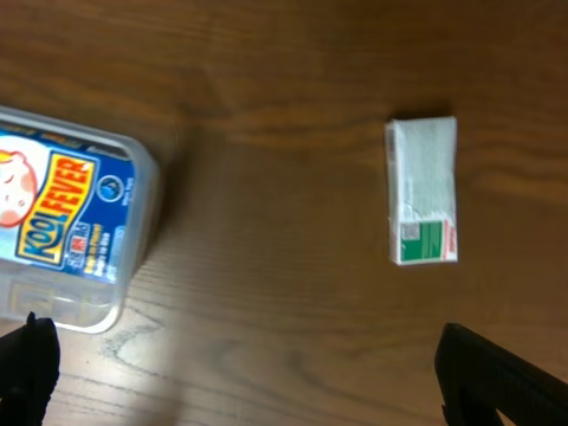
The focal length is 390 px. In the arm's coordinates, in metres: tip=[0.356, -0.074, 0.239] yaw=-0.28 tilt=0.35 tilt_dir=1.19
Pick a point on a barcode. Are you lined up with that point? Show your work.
Barcode: at (411, 228)
Where the gripper would land: (237, 227)
Error right in the image ≈ 0.145 m
Error up in the image ≈ 0.003 m
Image right, in the arm's axes = (cos(yaw), sin(yaw)) = (cos(-0.28), sin(-0.28)) = (0.961, -0.276)
Image up, in the arm's axes = (-sin(yaw), cos(yaw)) = (0.276, 0.961)
Move = error right × image right + error up × image up = 0.145 × (0.961, -0.276) + 0.003 × (0.276, 0.961) = (0.140, -0.037) m
New position = tip + move = (0.356, -0.074) + (0.140, -0.037) = (0.496, -0.111) m
Distance to move = √(0.140² + (-0.037)²) = 0.145 m
Lined up (within 0.02 m)? 0.145 ≥ 0.02, so no
